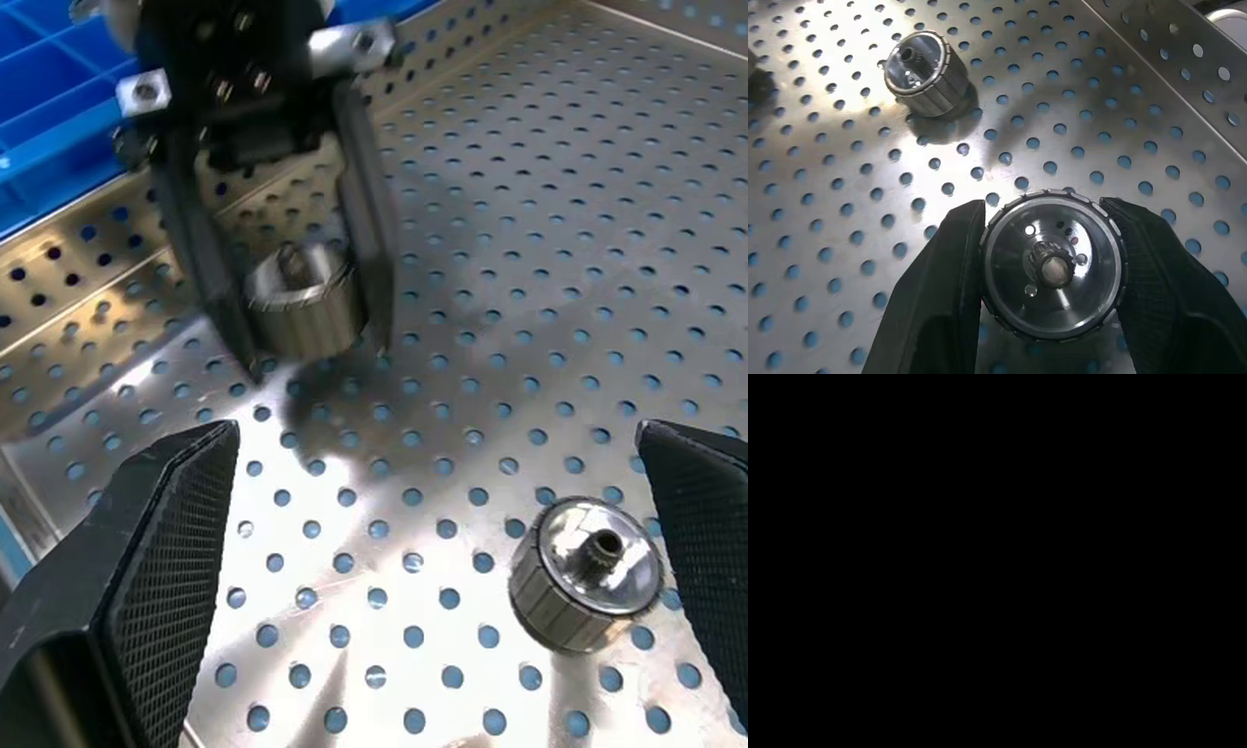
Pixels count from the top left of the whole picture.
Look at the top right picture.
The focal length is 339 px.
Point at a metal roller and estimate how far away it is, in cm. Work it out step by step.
Location: (1023, 257)
Endpoints: (1050, 191), (1055, 340)
Span in the image = √((1055 - 1050)² + (340 - 191)²) = 149 px
True span ≈ 3.8 cm
Distance from the camera = focal length × true span / span in the image = 339 × 3.8 / 149 = 8.6 cm
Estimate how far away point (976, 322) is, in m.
0.084
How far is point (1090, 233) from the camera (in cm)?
8.8
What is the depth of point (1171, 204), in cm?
13.6
